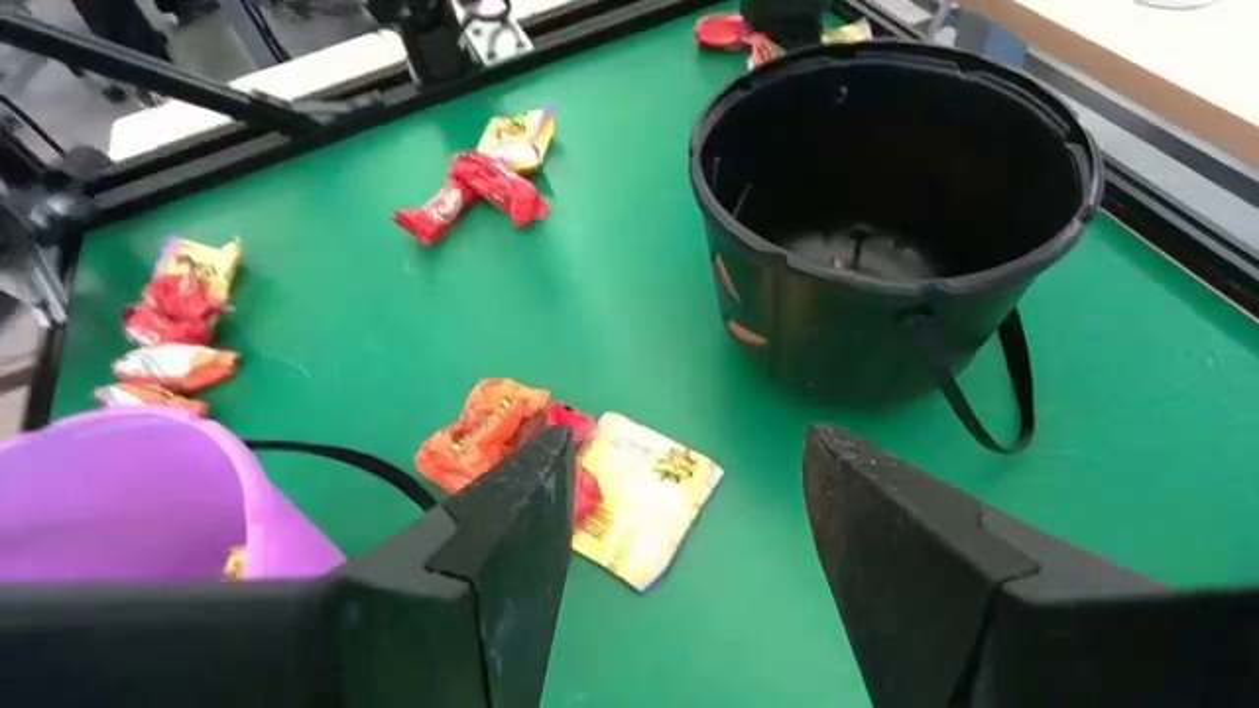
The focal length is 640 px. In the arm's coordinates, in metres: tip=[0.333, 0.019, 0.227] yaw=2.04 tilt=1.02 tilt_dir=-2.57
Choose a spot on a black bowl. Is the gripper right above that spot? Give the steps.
Black bowl: at (894, 197)
Spot straight below the gripper: (737, 691)
Error right in the image ≈ 0.124 m
Error up in the image ≈ 0.261 m
Image right, in the arm's axes = (cos(yaw), sin(yaw)) = (cos(2.04), sin(2.04)) = (-0.452, 0.892)
Image up, in the arm's axes = (-sin(yaw), cos(yaw)) = (-0.892, -0.452)
Move = error right × image right + error up × image up = 0.124 × (-0.452, 0.892) + 0.261 × (-0.892, -0.452) = (-0.289, -0.007) m
New position = tip + move = (0.333, 0.019) + (-0.289, -0.007) = (0.044, 0.012) m
Distance to move = √((-0.289)² + (-0.007)²) = 0.289 m
Lined up (within 0.02 m)? 0.289 ≥ 0.02, so no
